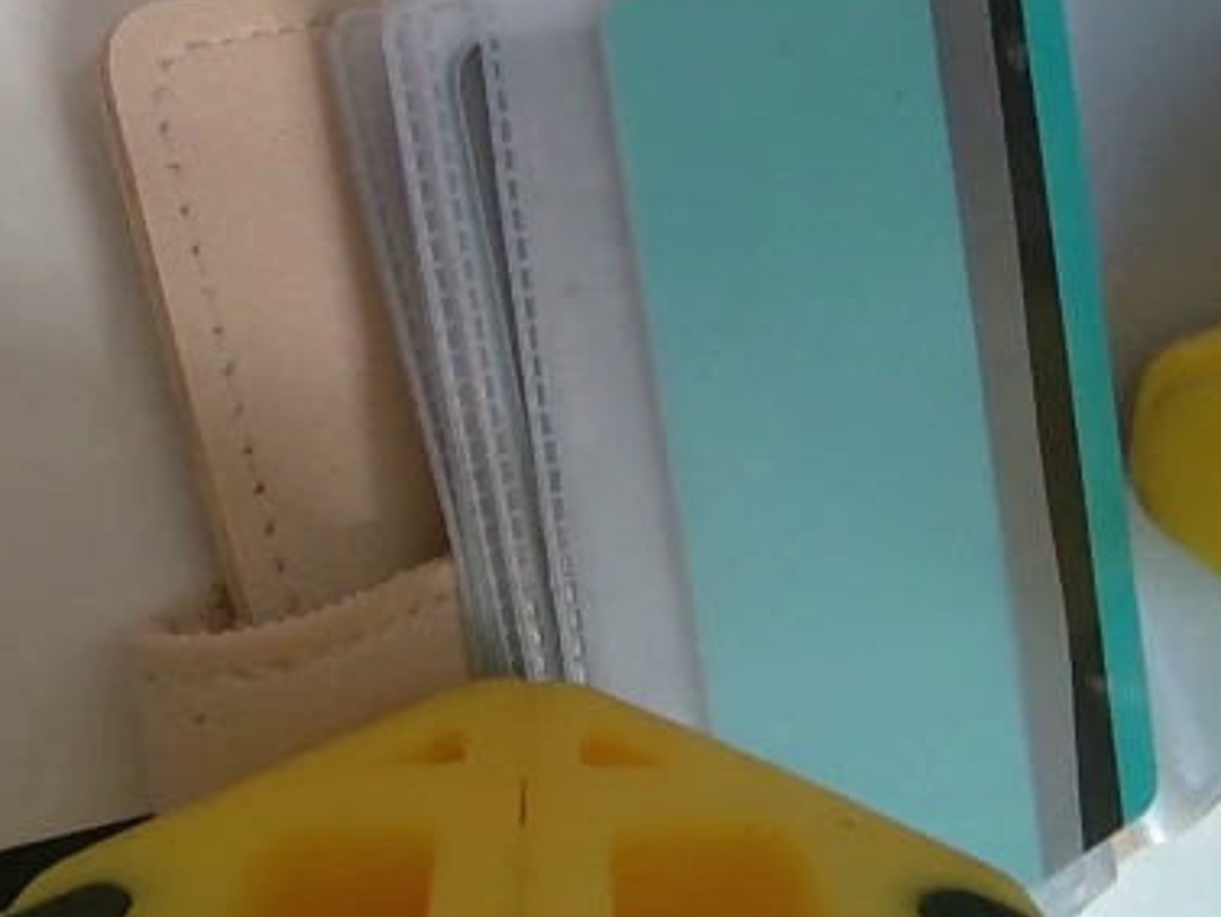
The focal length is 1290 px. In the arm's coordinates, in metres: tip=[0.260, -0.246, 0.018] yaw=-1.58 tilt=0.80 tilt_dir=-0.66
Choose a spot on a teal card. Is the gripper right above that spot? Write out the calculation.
Teal card: pixel (837, 468)
Going straight down, the gripper lands at: (455, 722)
Offset right in the picture ≈ 0.025 m
Offset up in the picture ≈ 0.020 m
Picture right, in the arm's axes = (cos(yaw), sin(yaw)) = (cos(-1.58), sin(-1.58)) = (-0.009, -1.000)
Picture up, in the arm's axes = (-sin(yaw), cos(yaw)) = (1.000, -0.009)
Move = offset right × picture right + offset up × picture up = 0.025 × (-0.009, -1.000) + 0.020 × (1.000, -0.009) = (0.020, -0.025) m
Goal = tip + move = (0.260, -0.246) + (0.020, -0.025) = (0.280, -0.271) m
Length of the move = √(0.020² + (-0.025)²) = 0.032 m
Lined up (within 0.02 m)? 0.032 ≥ 0.02, so no
